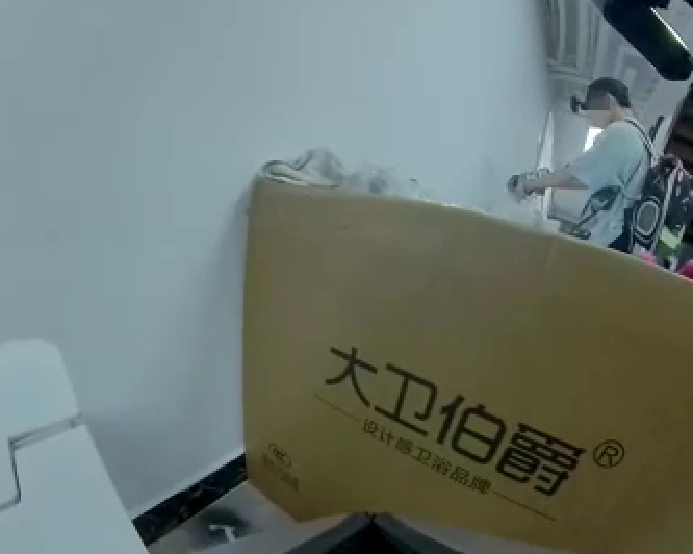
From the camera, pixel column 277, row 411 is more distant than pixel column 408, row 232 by 167 millimetres.
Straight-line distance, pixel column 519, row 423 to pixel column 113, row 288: 515 millimetres.
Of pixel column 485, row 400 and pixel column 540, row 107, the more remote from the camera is pixel column 540, row 107.
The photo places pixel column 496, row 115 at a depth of 1463 millimetres.
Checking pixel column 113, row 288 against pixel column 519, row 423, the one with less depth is pixel column 519, row 423.
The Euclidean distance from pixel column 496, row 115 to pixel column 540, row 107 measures 1546 millimetres.
